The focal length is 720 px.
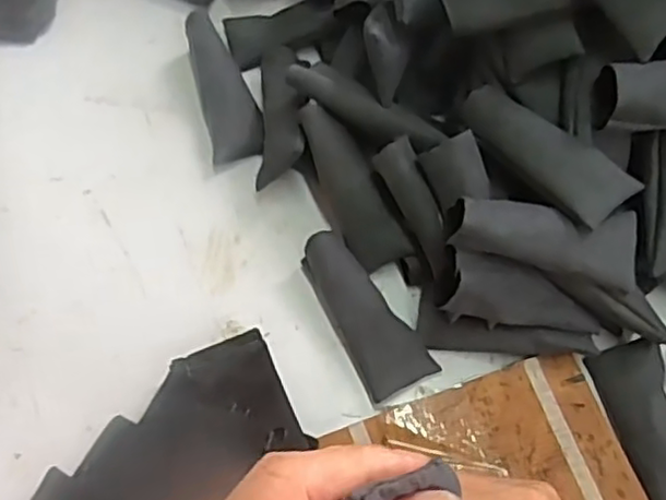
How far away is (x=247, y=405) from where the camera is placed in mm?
394

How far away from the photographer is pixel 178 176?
0.50 m

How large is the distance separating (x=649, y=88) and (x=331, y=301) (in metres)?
0.20

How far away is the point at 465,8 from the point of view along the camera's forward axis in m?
0.40

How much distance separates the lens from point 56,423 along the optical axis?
418 millimetres

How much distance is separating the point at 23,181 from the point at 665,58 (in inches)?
15.74

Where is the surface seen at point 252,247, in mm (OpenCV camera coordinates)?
(-49, 2, 471)

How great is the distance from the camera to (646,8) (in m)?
0.36

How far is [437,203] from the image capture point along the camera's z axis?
16.18 inches

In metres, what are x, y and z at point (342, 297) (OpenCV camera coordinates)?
(0.007, 0.030, 0.418)

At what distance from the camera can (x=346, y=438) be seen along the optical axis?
393 millimetres

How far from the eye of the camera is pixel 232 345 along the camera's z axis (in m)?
0.42

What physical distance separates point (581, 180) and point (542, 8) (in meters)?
0.09

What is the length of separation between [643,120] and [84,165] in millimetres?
352

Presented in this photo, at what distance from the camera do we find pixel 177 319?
17.70 inches

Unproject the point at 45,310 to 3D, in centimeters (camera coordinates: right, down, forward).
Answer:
(-17.5, 4.1, 45.8)

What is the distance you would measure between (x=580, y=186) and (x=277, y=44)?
25.5 cm

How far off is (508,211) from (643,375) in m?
0.13
